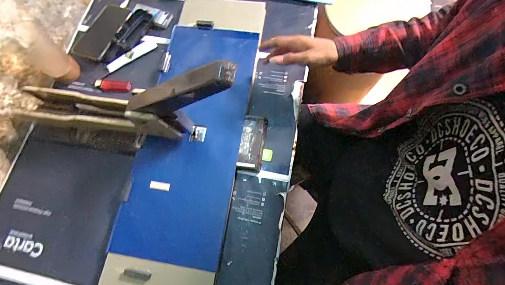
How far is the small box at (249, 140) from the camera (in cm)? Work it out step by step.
Endpoints: (256, 116), (248, 170)
Real size ≈ 11.2 cm
Size in pixels = sqrt((256 - 248)^2 + (170 - 116)^2) = 55 px
Focal length ≈ 240 px
Distance from the camera = focal length * real size / size in pixels = 240 * 11.2 / 55 = 48.9 cm
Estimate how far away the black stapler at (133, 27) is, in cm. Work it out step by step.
Endpoints: (148, 13), (119, 46)
Real size ≈ 10.7 cm
Size in pixels = sqrt((148 - 119)^2 + (46 - 13)^2) = 44 px
Distance from the camera = focal length * real size / size in pixels = 240 * 10.7 / 44 = 58.4 cm
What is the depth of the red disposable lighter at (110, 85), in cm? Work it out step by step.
Endpoints: (94, 84), (131, 87)
Real size ≈ 8.7 cm
Size in pixels = sqrt((131 - 94)^2 + (87 - 84)^2) = 37 px
Distance from the camera = focal length * real size / size in pixels = 240 * 8.7 / 37 = 56.4 cm
